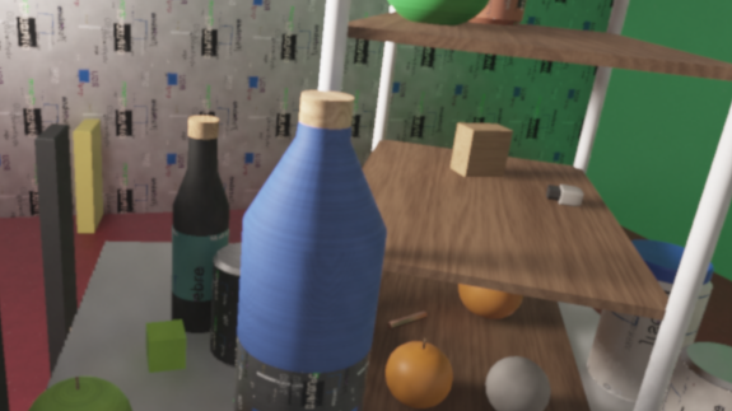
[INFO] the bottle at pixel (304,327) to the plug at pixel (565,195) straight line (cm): 40
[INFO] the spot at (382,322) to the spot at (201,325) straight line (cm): 21
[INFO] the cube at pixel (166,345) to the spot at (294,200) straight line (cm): 32
